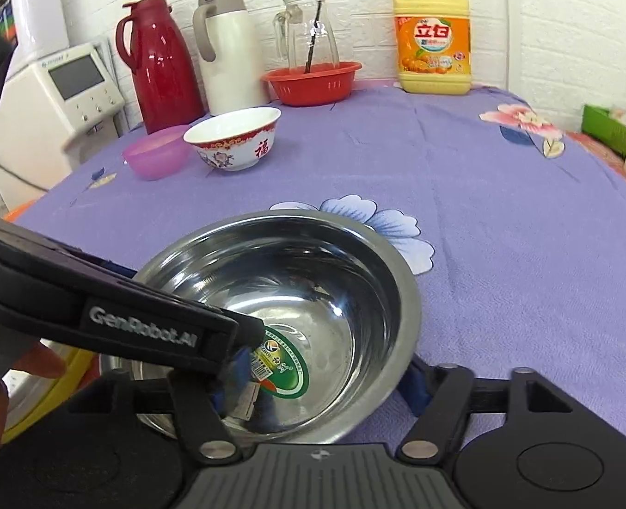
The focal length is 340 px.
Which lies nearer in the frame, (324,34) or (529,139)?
(529,139)

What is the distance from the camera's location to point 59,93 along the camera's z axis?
55.1 centimetres

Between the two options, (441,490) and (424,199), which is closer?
(441,490)

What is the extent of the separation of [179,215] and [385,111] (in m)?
0.354

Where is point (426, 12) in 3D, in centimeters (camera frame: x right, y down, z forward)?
(19.8, -43.7, 48.2)

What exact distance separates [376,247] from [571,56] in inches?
32.57

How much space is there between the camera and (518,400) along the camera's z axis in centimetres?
6.7

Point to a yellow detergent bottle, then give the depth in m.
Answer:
(433, 42), 0.515 m

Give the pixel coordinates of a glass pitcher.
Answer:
(324, 40)

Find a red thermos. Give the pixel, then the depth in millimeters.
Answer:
(158,61), 562 millimeters

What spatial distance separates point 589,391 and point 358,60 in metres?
0.730

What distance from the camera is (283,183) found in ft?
1.083

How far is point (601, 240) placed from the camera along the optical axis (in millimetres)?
201

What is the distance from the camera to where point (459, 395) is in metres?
0.073

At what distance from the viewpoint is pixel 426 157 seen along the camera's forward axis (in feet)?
1.117

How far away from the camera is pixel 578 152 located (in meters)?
0.314

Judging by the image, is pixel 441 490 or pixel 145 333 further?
pixel 145 333

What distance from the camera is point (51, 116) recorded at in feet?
1.826

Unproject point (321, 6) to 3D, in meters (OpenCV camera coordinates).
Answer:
(0.011, -0.438, 0.493)

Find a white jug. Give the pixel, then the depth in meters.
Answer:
[227, 52], 0.543 meters

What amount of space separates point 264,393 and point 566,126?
0.899 m
